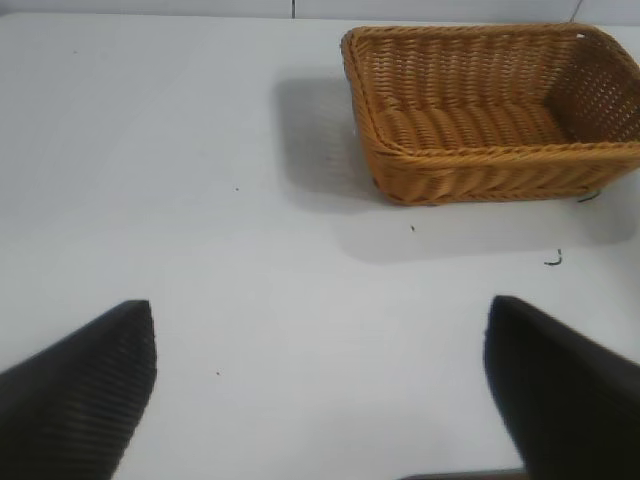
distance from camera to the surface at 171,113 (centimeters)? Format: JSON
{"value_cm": 53.8}
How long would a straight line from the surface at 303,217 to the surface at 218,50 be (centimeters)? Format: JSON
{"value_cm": 27.4}
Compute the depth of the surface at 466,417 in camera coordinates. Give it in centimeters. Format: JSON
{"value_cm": 36.2}
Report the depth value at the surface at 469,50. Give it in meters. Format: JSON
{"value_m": 0.526}
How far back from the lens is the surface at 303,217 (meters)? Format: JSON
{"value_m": 0.463}
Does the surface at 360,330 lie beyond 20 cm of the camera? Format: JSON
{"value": true}
